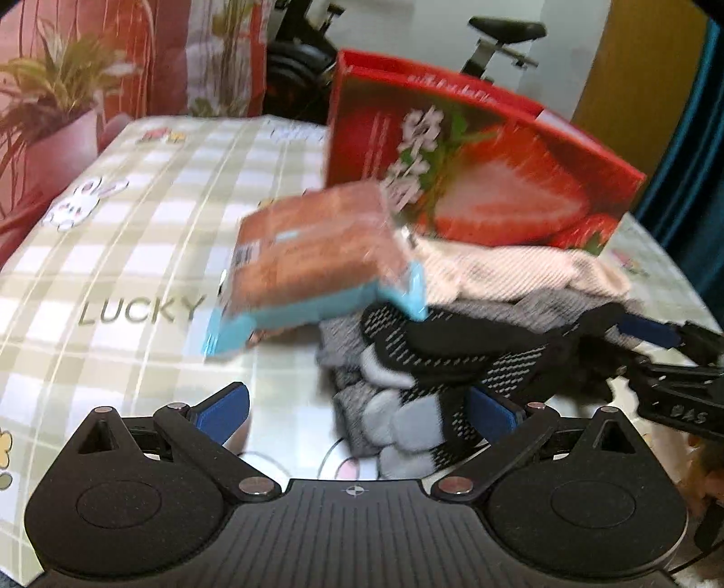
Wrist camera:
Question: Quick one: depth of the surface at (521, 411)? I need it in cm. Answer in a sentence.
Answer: Seen from the camera, the surface at (521, 411) lies at a depth of 9.7cm.

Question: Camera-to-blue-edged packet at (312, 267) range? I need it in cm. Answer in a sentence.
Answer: The camera sees the blue-edged packet at (312, 267) at a depth of 16.4cm.

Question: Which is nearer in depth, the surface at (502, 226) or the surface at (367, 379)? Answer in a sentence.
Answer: For the surface at (502, 226) versus the surface at (367, 379), closer to the camera is the surface at (367, 379).

